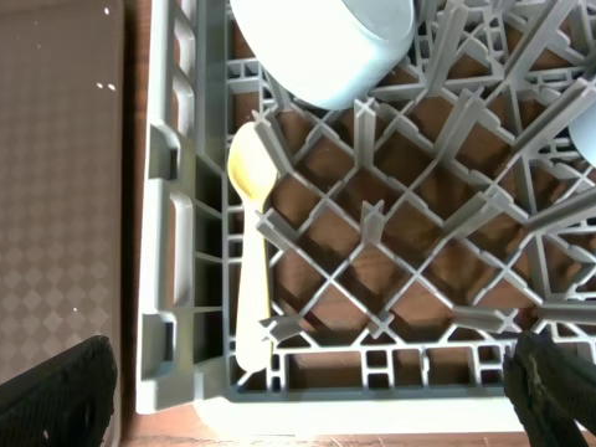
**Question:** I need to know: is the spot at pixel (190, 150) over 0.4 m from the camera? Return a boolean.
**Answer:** false

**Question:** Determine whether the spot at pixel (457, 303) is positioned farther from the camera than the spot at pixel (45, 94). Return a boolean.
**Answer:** false

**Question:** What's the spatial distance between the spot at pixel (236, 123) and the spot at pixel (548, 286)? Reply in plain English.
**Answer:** They're about 0.240 m apart.

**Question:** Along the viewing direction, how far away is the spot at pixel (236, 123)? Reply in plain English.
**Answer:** 0.311 m.

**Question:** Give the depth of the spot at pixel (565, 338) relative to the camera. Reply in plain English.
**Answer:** That's 0.242 m.

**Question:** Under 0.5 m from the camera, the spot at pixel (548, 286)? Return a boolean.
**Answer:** true

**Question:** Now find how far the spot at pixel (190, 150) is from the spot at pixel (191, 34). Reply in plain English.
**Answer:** Roughly 0.076 m in a straight line.

